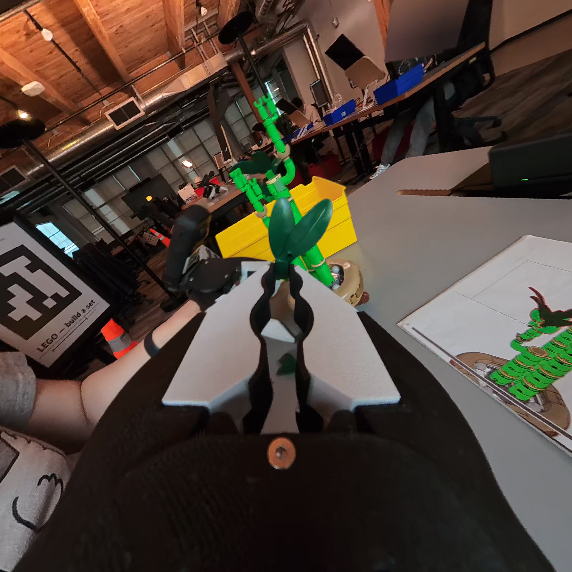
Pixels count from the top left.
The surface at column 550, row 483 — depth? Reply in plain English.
134 mm from the camera.

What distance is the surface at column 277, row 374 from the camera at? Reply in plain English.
The camera is 288 mm from the surface at column 277, row 374.

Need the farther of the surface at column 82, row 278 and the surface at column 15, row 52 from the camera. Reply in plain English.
My answer is the surface at column 15, row 52.

